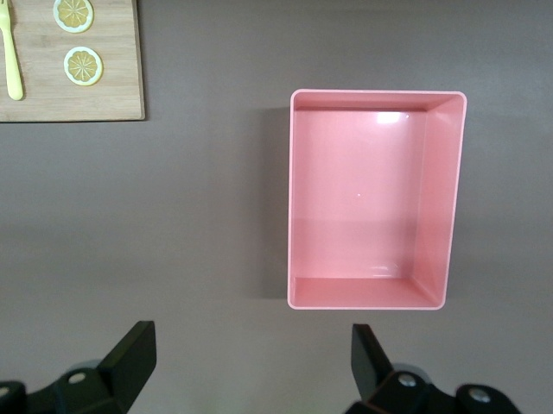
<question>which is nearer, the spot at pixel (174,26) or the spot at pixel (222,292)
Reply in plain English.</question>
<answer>Between the spot at pixel (174,26) and the spot at pixel (222,292), the one that comes first in depth is the spot at pixel (174,26).</answer>
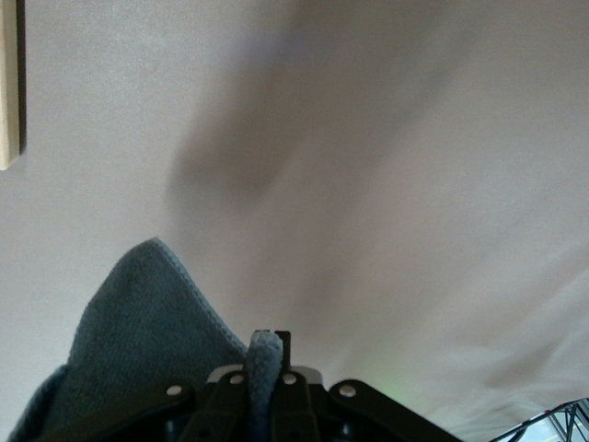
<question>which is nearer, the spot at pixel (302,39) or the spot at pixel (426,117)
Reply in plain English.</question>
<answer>Between the spot at pixel (302,39) and the spot at pixel (426,117), the one that comes first in depth is the spot at pixel (302,39).</answer>
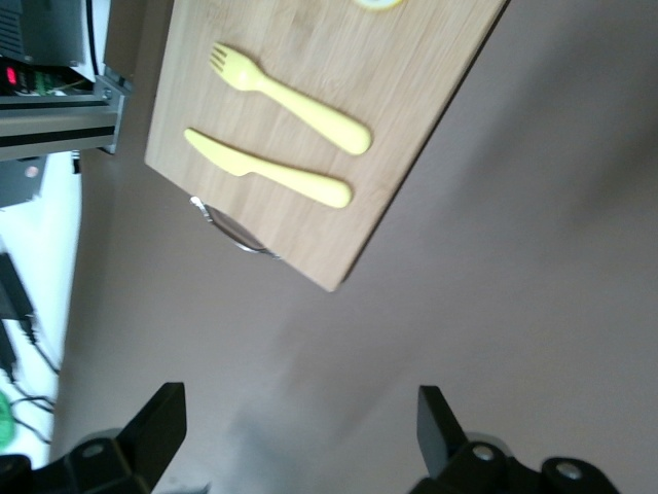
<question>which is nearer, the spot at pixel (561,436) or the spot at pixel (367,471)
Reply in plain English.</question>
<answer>Between the spot at pixel (561,436) and the spot at pixel (367,471), the one that comes first in depth is the spot at pixel (561,436).</answer>
